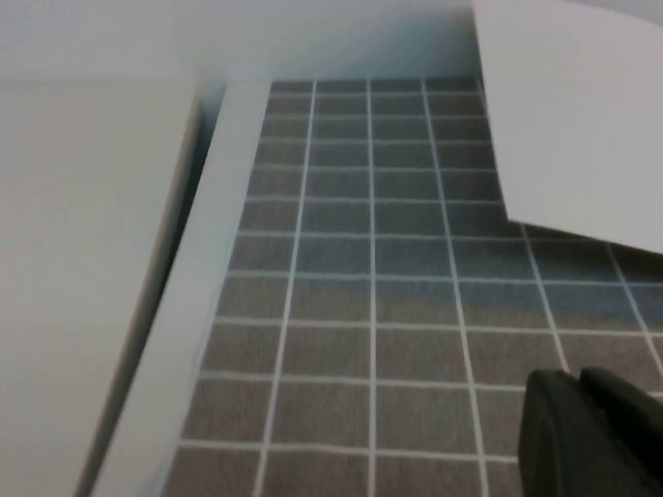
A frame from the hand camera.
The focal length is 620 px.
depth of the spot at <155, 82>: 584 millimeters
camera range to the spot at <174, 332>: 345 millimeters
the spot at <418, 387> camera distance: 313 millimeters
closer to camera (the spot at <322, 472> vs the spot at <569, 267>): The spot at <322, 472>
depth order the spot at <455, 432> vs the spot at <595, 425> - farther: The spot at <455, 432>
